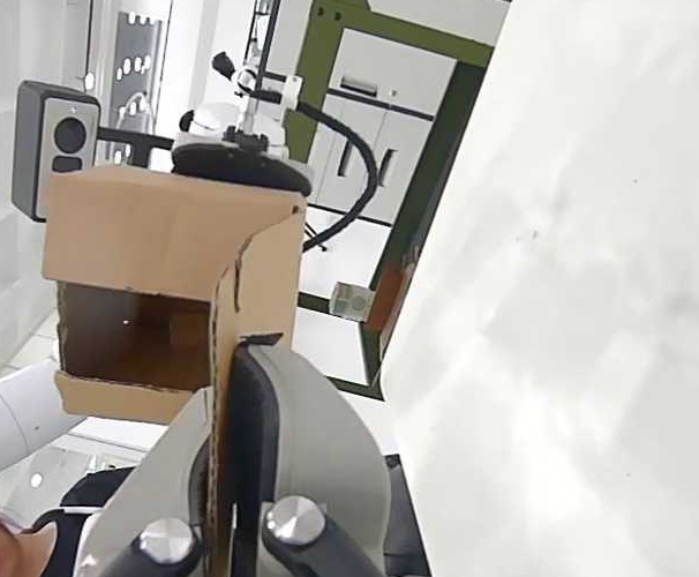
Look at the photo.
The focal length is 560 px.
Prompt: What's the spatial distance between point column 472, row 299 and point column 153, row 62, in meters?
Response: 6.678 meters

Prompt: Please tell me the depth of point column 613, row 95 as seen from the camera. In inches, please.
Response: 14.5 inches

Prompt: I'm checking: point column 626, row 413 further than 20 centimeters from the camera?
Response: yes

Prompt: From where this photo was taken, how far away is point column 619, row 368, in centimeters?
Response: 29.6 centimeters

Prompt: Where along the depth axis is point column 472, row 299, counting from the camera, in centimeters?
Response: 49.9 centimeters

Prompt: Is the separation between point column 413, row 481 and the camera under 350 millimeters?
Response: no

